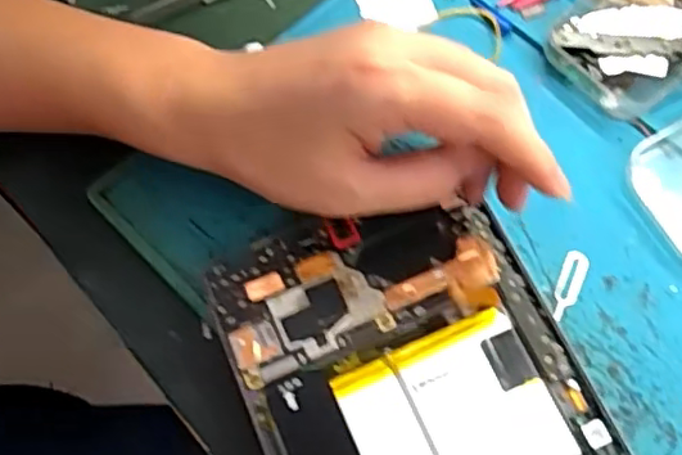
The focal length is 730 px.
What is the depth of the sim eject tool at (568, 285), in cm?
31.8
